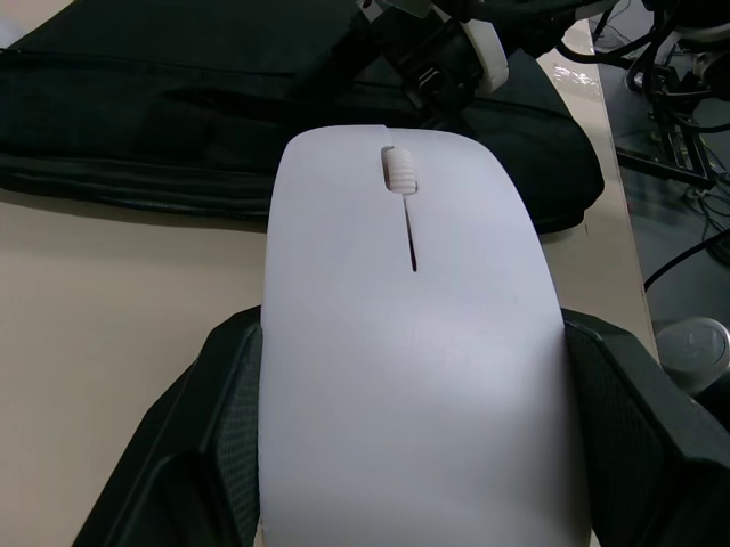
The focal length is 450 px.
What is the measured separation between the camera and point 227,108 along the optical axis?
263 mm

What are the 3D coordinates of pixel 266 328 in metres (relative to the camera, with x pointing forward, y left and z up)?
(0.080, 0.018, -0.010)

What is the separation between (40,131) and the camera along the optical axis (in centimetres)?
23.7

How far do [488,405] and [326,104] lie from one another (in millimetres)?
234

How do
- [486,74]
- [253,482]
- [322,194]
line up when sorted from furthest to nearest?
[486,74]
[322,194]
[253,482]

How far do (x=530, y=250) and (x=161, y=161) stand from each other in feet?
0.699

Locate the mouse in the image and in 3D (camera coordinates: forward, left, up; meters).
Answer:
(411, 341), at (0.079, -0.008, -0.012)

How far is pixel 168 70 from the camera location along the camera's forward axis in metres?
0.278

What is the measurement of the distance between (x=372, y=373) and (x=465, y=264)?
29mm

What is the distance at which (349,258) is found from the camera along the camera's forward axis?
87 millimetres

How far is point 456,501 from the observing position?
0.230 feet

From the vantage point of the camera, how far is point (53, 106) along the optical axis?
0.248 m

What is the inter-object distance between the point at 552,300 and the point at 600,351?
0.015 metres

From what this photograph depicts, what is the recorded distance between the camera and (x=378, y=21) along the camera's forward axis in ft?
0.752

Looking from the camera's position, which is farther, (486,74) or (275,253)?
(486,74)

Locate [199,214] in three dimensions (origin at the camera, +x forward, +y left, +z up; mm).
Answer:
(239, 89, 30)

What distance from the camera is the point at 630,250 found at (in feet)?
0.893

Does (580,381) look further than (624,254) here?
No
